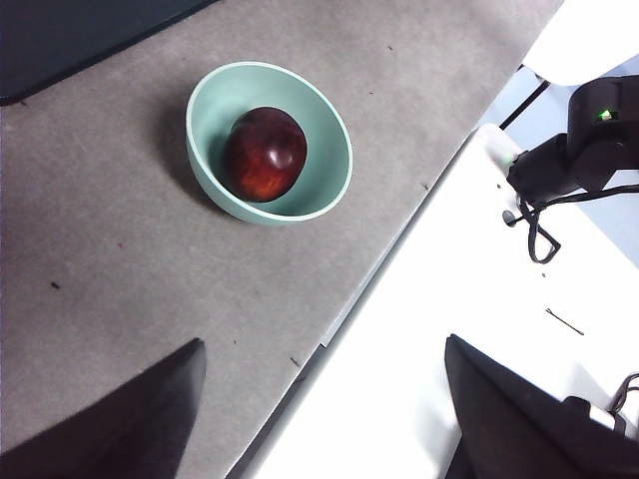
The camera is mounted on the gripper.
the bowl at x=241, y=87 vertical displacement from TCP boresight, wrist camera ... 6.0 cm up
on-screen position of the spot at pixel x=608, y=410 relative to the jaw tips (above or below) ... below
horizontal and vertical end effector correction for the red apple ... 4.2 cm left, 2.4 cm up
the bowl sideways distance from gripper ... 6.4 cm left
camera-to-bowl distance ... 33.1 cm
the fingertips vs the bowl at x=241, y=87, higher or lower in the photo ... lower
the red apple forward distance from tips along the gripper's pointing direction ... 19.8 cm
